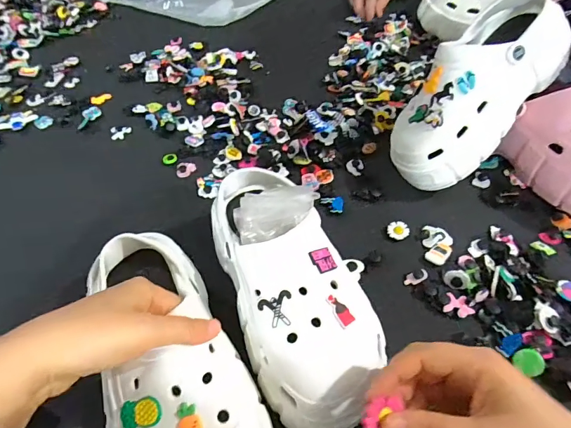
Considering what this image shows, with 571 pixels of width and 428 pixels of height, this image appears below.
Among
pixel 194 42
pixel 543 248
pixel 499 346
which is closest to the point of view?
pixel 499 346

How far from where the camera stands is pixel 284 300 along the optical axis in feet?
1.001

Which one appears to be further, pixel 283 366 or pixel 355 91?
pixel 355 91

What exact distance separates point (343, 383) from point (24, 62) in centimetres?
80.5

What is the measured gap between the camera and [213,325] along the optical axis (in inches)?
10.97

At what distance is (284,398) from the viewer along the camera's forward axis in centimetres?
29.6

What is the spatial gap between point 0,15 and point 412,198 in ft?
3.068

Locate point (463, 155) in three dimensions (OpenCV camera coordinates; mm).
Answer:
(204, -67, 450)

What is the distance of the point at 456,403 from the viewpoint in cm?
26.3

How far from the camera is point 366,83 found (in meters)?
0.639

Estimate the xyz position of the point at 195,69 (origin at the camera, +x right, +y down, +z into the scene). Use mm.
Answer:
(-157, -252, 685)

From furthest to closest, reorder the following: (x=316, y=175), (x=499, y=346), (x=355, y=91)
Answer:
(x=355, y=91) > (x=316, y=175) > (x=499, y=346)

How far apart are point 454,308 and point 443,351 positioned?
0.159 meters

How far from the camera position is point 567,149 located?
430 mm

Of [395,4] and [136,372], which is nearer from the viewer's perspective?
[136,372]

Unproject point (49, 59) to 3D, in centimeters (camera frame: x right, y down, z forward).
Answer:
(-44.8, -29.4, 74.6)

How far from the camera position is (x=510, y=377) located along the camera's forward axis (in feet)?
0.762

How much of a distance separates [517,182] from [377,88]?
0.826 feet

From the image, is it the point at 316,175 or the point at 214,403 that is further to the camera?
the point at 316,175

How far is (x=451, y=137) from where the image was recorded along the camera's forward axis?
1.438 ft

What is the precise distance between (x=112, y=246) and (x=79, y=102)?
409 mm

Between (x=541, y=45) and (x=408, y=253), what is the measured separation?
27.6 cm

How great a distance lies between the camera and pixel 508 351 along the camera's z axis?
1.171 ft
